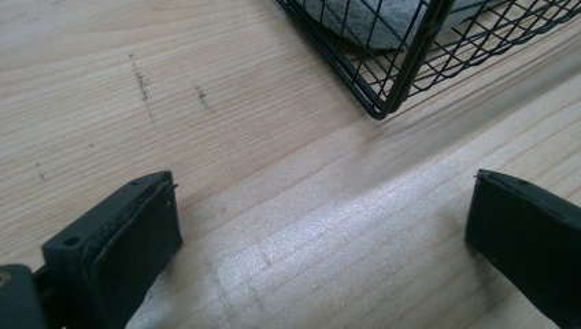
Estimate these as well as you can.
Which has the larger distance to the camera, the spot at pixel x=547, y=267 or the spot at pixel x=166, y=52?
Answer:
For the spot at pixel x=547, y=267 versus the spot at pixel x=166, y=52, the deeper object is the spot at pixel x=166, y=52.
Which one is closer up, the spot at pixel x=291, y=119 or the spot at pixel x=263, y=272?
Answer:
Out of the spot at pixel x=291, y=119 and the spot at pixel x=263, y=272, closest to the camera is the spot at pixel x=263, y=272.
the depth at the spot at pixel x=377, y=255 (meters)?
Answer:
The spot at pixel x=377, y=255 lies at roughly 0.097 m from the camera.
how far away is the spot at pixel x=443, y=221 from the camera in this shot
(in meters)
Answer:
The range from the camera to the spot at pixel x=443, y=221 is 0.102 m.
Please tell me the depth of the spot at pixel x=241, y=122 as seen from the camera. (in meters)
Answer:
Measured from the camera, the spot at pixel x=241, y=122 is 0.121 m away.
Measure the spot at pixel x=166, y=52 to the spot at pixel x=547, y=267, straight line. (in meters)
Answer:
The segment joining the spot at pixel x=166, y=52 and the spot at pixel x=547, y=267 has a length of 0.155 m.
For the log: distance between the spot at pixel x=443, y=221 and the spot at pixel x=291, y=119 (meters)?
Answer:
The 3D distance between the spot at pixel x=443, y=221 and the spot at pixel x=291, y=119 comes to 0.067 m.
